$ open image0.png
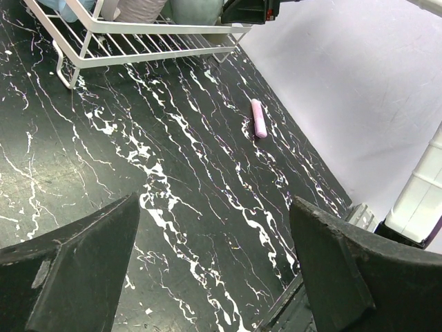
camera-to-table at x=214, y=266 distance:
13.7 in
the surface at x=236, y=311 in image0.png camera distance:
13.1 in
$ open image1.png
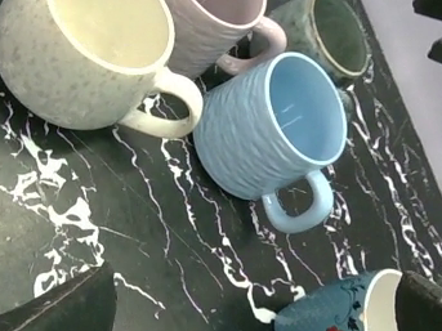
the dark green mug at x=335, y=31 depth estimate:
18.0 in
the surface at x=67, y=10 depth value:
12.4 in
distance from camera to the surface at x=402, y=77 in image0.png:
23.6 in
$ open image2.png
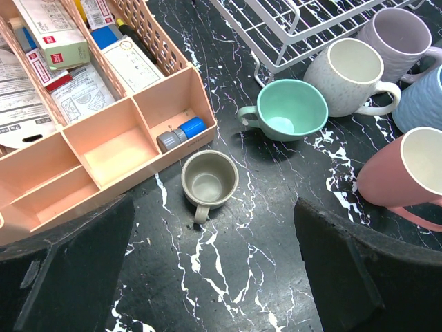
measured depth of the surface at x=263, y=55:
14.8 in
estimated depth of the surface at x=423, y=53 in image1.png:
25.9 in
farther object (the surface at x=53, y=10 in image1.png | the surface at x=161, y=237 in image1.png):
The surface at x=161, y=237 in image1.png
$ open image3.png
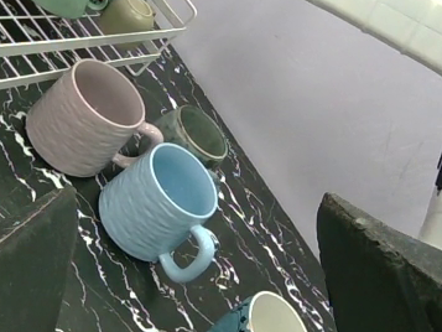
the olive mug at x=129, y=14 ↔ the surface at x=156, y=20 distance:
6.2 in
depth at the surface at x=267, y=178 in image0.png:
20.5 in
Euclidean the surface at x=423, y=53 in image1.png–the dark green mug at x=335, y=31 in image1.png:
10.3 in
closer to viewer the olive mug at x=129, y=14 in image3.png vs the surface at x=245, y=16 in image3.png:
The olive mug at x=129, y=14 in image3.png
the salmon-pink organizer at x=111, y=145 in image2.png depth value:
13.3 in
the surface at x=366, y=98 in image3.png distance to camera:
29.6 in
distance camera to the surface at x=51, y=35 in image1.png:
10.7 in
